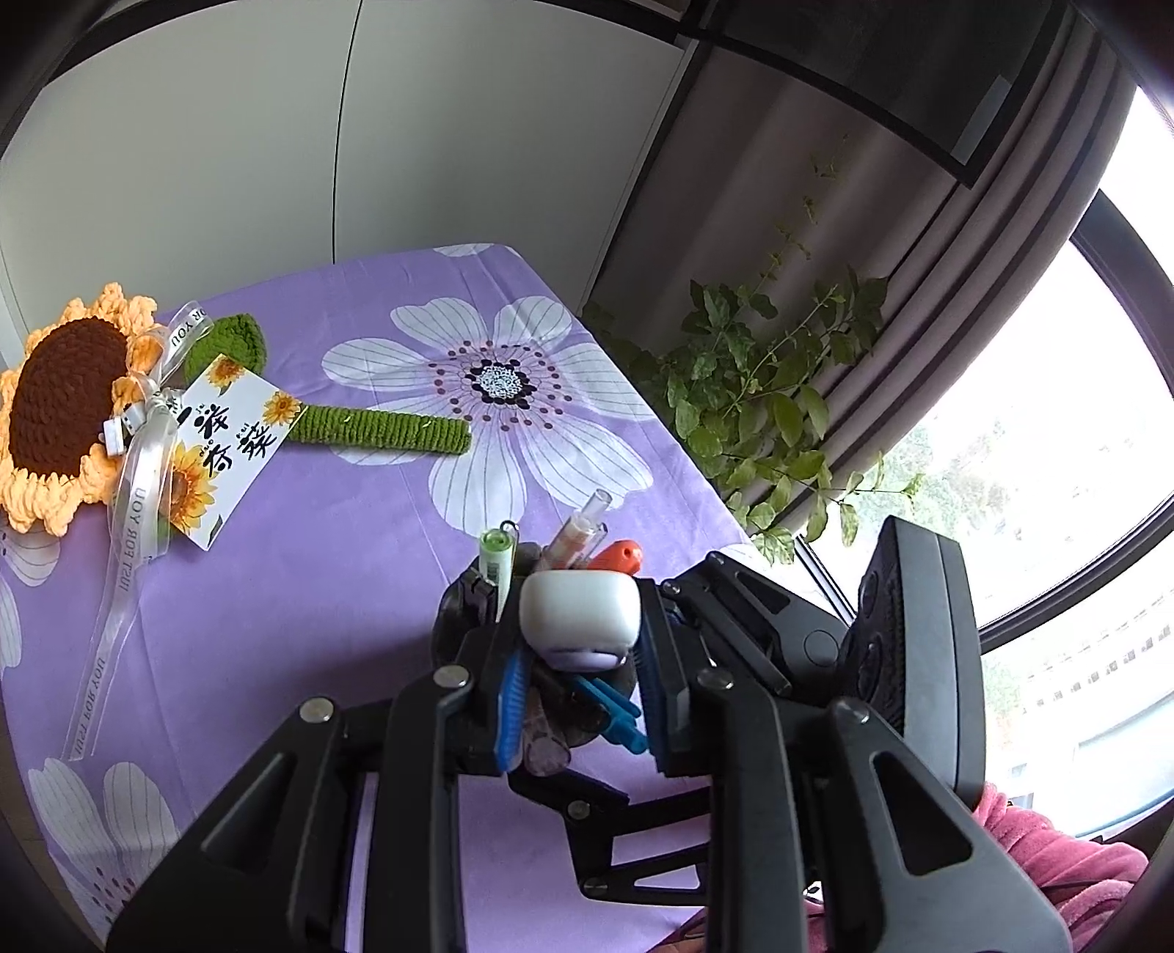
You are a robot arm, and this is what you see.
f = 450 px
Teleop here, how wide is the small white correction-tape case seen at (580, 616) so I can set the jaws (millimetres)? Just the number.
27
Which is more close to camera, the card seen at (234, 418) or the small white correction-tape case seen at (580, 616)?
small white correction-tape case
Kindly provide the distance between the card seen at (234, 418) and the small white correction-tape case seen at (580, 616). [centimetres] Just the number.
25
